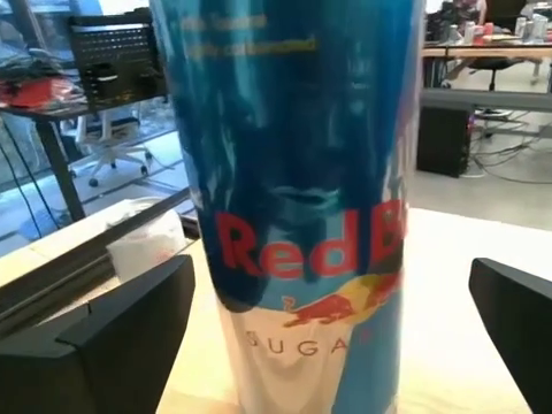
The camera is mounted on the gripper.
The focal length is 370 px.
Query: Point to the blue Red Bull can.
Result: [294, 196]
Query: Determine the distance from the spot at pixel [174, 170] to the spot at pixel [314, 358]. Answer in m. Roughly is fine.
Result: 3.1
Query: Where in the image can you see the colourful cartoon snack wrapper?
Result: No colourful cartoon snack wrapper visible
